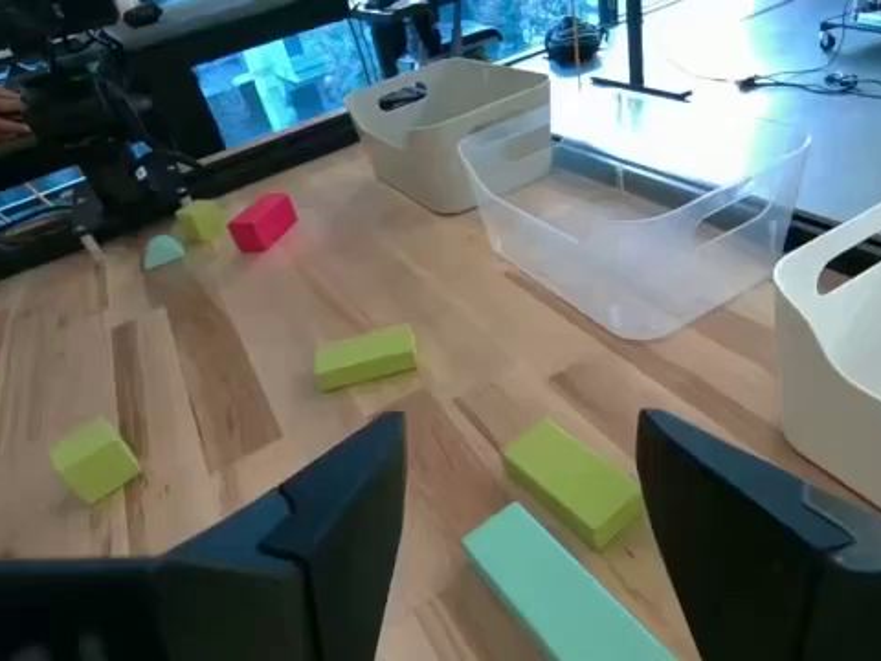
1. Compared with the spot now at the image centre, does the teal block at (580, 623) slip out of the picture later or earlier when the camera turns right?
Later
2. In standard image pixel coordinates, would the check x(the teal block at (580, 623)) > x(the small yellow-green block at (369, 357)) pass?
Yes
